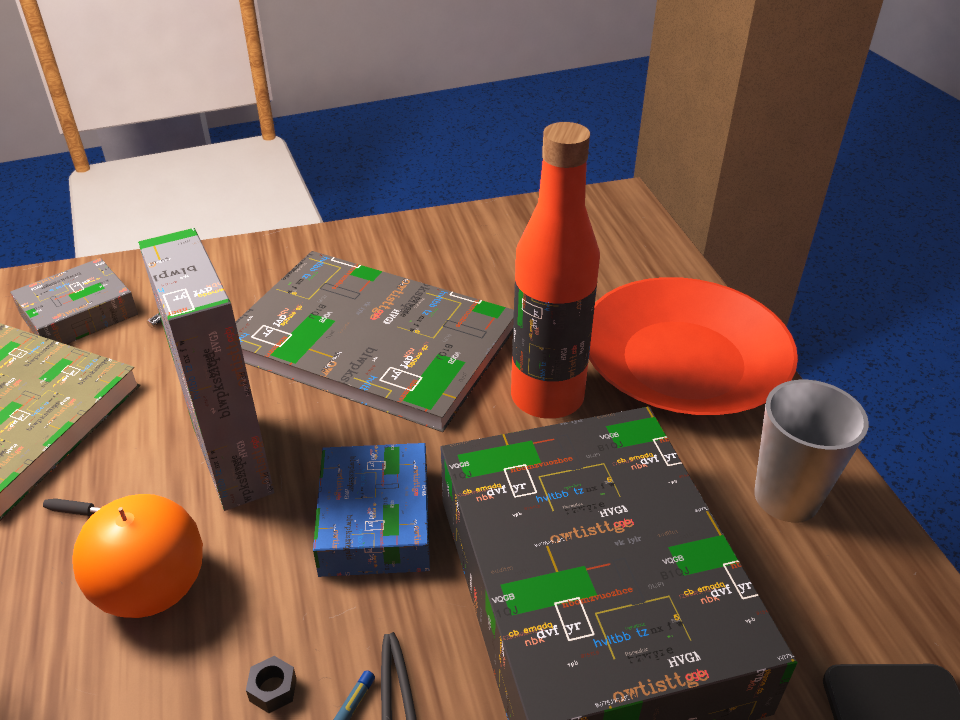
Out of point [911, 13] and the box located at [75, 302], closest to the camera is the box located at [75, 302].
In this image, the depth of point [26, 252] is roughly 8 ft.
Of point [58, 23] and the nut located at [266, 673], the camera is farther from point [58, 23].
